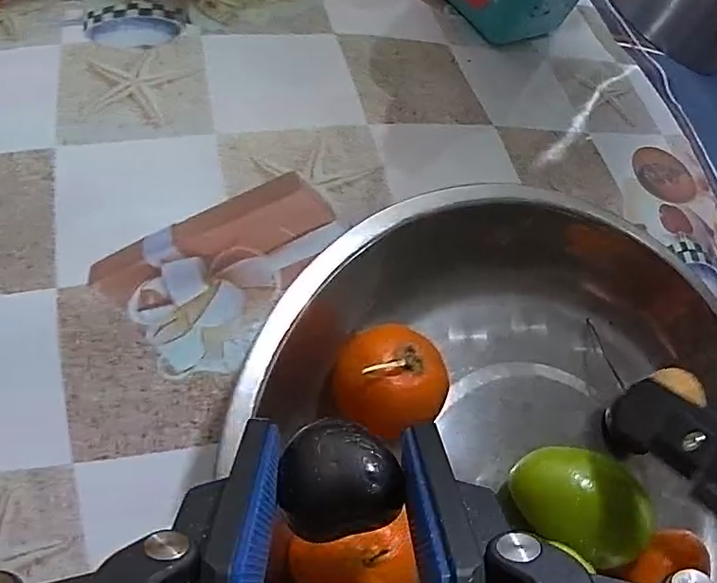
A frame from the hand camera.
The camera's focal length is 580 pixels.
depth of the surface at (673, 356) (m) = 0.23
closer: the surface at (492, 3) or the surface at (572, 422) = surface at (572, 422)
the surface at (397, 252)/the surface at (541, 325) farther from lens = surface at (541, 325)
